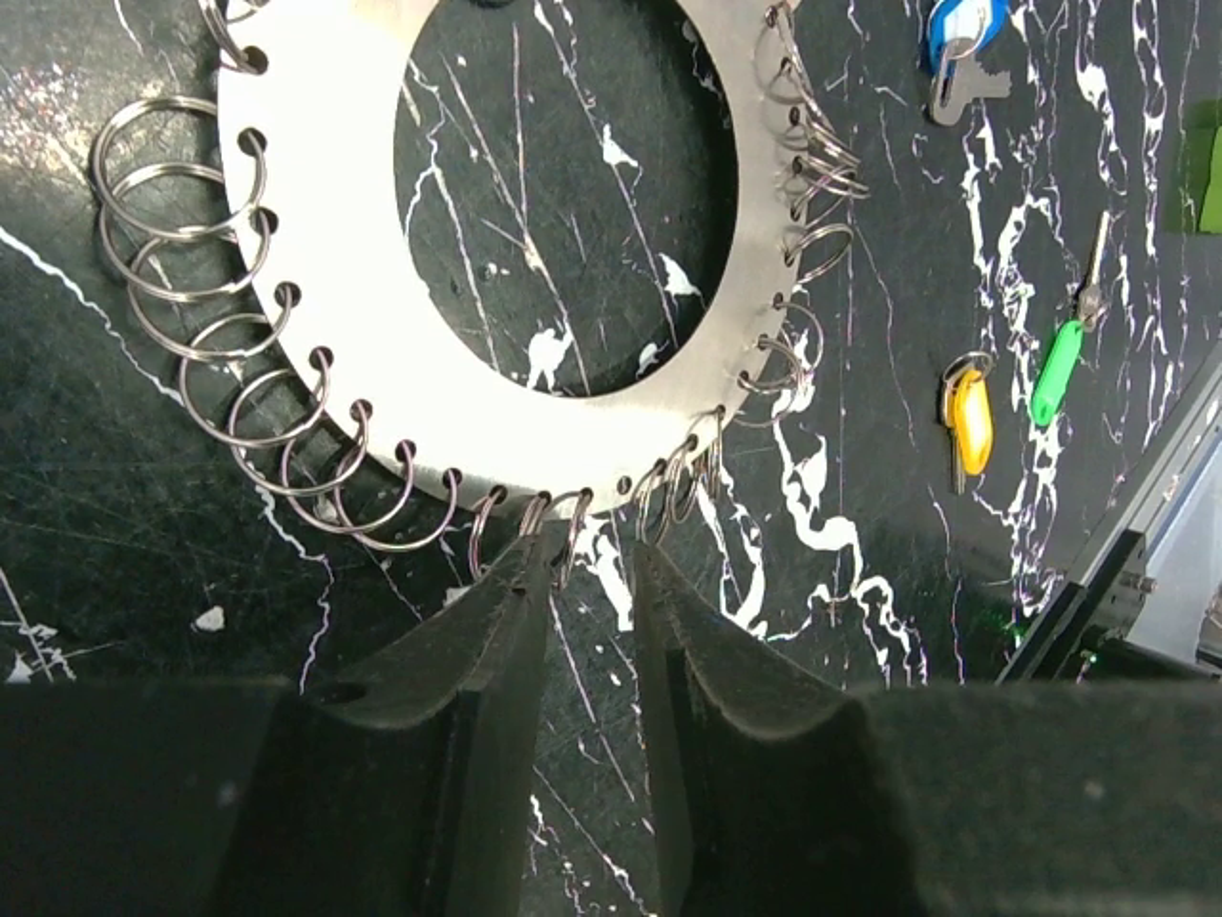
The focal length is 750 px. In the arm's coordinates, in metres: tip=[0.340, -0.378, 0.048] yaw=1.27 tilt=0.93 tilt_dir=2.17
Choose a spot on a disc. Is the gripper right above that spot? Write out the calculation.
Disc: pixel (384, 335)
Going straight down, the gripper lands at: (520, 529)
Gap right in the image ≈ -0.031 m
Gap up in the image ≈ 0.043 m
Image right, in the arm's axes = (cos(yaw), sin(yaw)) = (cos(1.27), sin(1.27)) = (0.296, 0.955)
Image up, in the arm's axes = (-sin(yaw), cos(yaw)) = (-0.955, 0.296)
Move = gap right × image right + gap up × image up = -0.031 × (0.296, 0.955) + 0.043 × (-0.955, 0.296) = (-0.050, -0.017) m
Target = tip + move = (0.340, -0.378) + (-0.050, -0.017) = (0.290, -0.395) m
Distance to move = √((-0.050)² + (-0.017)²) = 0.053 m
Lined up (within 0.02 m)? 0.053 ≥ 0.02, so no
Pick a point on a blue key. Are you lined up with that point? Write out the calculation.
Blue key: pixel (955, 39)
Going straight down, the gripper lands at: (520, 529)
Gap right in the image ≈ 0.151 m
Gap up in the image ≈ 0.131 m
Image right, in the arm's axes = (cos(yaw), sin(yaw)) = (cos(1.27), sin(1.27)) = (0.296, 0.955)
Image up, in the arm's axes = (-sin(yaw), cos(yaw)) = (-0.955, 0.296)
Move = gap right × image right + gap up × image up = 0.151 × (0.296, 0.955) + 0.131 × (-0.955, 0.296) = (-0.080, 0.183) m
Target = tip + move = (0.340, -0.378) + (-0.080, 0.183) = (0.260, -0.195) m
Distance to move = √((-0.080)² + 0.183²) = 0.200 m
Lined up (within 0.02 m)? 0.200 ≥ 0.02, so no
